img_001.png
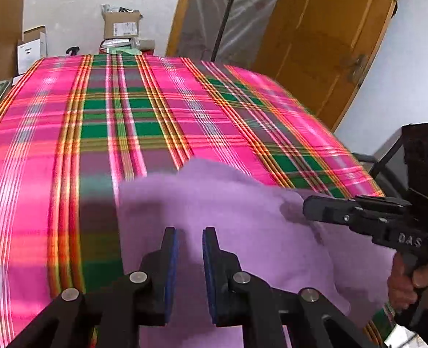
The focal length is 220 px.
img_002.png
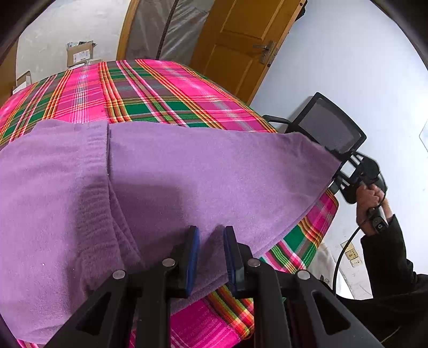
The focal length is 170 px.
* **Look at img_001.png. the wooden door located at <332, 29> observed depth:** 99 centimetres.
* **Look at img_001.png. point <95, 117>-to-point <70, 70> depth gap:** 9 centimetres.
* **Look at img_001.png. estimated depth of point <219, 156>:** 30 centimetres.
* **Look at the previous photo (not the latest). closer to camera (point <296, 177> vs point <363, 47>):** Point <296, 177>.
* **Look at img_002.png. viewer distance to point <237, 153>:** 20 centimetres.
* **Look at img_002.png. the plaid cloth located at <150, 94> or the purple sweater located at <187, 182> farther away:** The plaid cloth.
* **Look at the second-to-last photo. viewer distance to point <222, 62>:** 172 centimetres.
